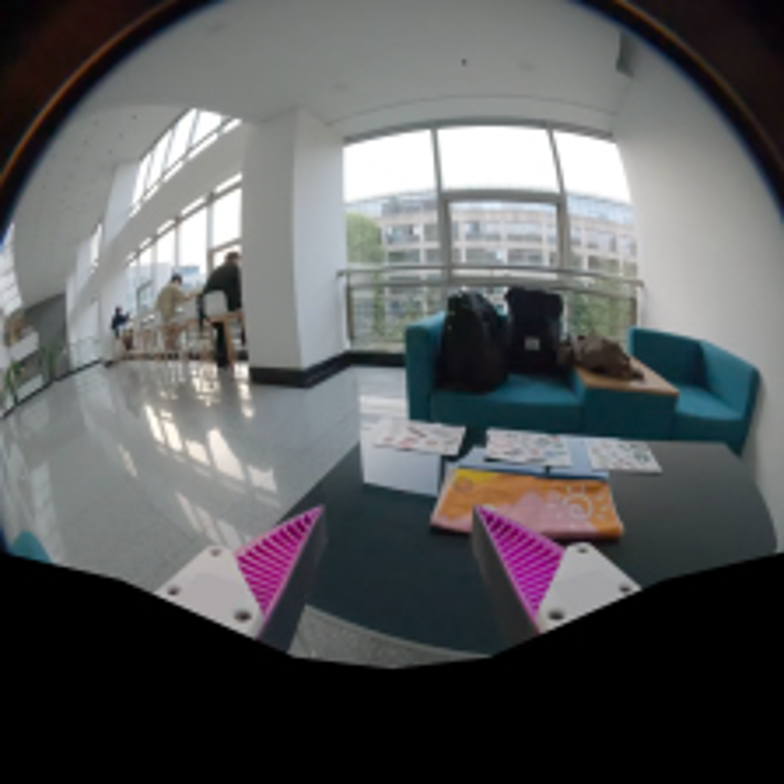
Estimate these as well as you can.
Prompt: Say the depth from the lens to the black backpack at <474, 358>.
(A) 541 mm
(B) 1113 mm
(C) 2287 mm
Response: B

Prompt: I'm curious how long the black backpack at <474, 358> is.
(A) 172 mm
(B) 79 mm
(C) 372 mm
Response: C

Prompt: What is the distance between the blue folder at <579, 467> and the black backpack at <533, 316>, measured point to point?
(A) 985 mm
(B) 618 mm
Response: A

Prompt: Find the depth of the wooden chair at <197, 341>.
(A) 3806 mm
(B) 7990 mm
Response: A

